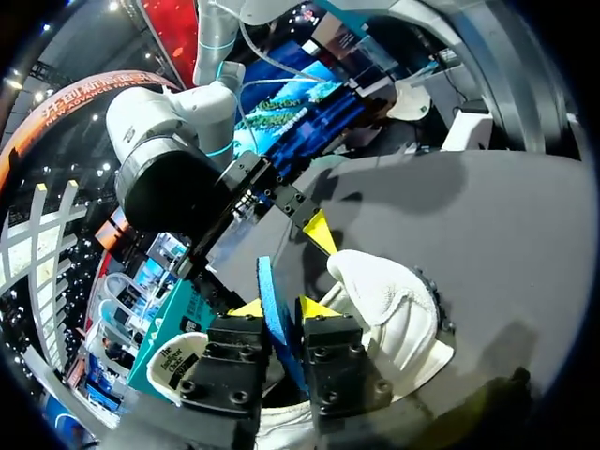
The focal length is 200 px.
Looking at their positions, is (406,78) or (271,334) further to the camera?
(406,78)

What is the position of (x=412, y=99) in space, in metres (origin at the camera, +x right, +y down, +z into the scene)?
(1.127, -1.149, 1.324)

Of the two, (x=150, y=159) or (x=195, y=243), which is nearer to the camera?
(x=150, y=159)

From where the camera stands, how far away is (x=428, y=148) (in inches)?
56.76

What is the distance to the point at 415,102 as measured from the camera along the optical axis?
131.7cm

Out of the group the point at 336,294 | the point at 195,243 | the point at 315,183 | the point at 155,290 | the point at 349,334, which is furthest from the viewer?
the point at 155,290

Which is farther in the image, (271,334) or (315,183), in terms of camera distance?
(315,183)

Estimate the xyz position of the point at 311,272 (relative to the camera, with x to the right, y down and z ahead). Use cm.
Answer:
(3.4, 8.5, 33.5)

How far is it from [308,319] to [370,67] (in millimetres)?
4846

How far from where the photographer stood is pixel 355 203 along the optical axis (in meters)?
0.374

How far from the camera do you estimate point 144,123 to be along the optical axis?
0.143 m

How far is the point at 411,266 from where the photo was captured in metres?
0.189

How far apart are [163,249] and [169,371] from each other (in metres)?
6.800

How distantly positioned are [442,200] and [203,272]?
0.290 metres

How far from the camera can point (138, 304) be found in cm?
395.5

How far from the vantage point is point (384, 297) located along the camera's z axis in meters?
0.086

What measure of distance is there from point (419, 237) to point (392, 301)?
6.27 inches

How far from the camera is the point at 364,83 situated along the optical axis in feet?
11.488

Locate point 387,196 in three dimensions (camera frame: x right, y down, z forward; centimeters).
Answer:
(16.2, -4.5, 30.7)

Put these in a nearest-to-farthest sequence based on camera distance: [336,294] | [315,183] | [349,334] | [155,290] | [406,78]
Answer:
[349,334], [336,294], [315,183], [406,78], [155,290]

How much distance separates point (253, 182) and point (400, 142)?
7.773 feet

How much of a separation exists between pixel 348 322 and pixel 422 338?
0.174 ft

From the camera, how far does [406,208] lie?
254 mm
